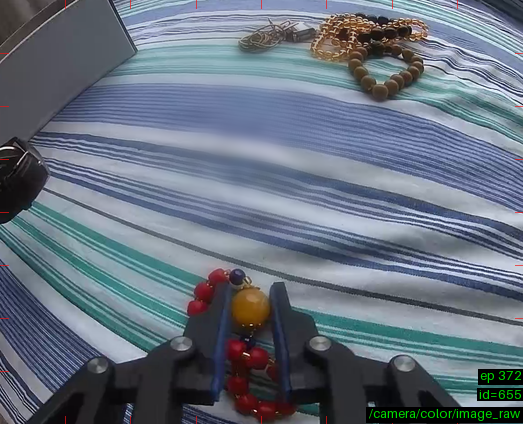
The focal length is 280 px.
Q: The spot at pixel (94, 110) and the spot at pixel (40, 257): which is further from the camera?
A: The spot at pixel (94, 110).
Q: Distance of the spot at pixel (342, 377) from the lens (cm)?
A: About 6 centimeters.
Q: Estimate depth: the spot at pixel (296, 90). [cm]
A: About 18 centimeters.
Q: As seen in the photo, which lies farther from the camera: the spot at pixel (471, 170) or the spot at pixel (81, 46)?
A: The spot at pixel (81, 46).
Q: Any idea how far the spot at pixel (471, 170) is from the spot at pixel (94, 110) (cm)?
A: About 31 centimeters.
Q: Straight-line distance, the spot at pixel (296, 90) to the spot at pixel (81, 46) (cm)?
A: About 23 centimeters.
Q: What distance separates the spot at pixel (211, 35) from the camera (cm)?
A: About 24 centimeters.
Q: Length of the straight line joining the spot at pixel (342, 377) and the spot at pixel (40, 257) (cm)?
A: About 20 centimeters.
